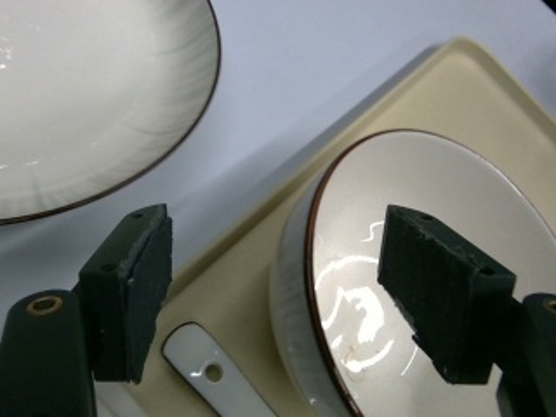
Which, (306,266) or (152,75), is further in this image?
(152,75)

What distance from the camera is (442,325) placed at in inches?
3.01

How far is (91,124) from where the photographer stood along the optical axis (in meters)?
0.15

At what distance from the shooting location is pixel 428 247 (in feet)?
0.27

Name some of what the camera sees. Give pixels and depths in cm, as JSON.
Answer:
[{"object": "bowl", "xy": [431, 183], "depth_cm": 17.0}]

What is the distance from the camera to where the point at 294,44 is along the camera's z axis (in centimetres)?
24.4

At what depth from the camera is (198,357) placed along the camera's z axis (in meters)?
0.14

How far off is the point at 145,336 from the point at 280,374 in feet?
0.30

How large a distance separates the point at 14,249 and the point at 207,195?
0.265 ft

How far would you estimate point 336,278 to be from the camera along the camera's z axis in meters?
0.17

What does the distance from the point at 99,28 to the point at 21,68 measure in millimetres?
43

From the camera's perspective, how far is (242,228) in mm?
166

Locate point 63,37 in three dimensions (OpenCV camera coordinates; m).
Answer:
(-0.098, -0.078, 0.162)

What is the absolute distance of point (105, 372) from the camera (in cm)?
6.7

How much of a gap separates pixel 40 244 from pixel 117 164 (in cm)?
4.2

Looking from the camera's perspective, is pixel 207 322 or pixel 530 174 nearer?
pixel 207 322

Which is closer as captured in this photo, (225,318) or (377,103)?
(225,318)

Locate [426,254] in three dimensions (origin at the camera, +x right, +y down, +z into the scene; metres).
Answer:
(0.031, 0.010, 0.083)
